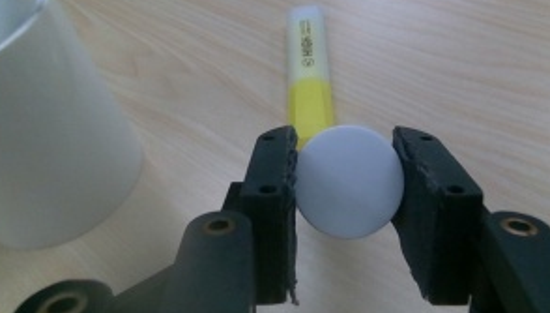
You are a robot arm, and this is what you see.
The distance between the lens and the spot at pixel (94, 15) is 13.0 inches.
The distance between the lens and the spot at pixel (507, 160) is 7.5 inches.
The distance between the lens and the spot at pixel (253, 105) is 9.5 inches.
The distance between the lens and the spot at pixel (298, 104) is 8.5 inches.
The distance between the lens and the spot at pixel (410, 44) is 10.0 inches.
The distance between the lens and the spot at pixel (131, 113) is 9.9 inches.
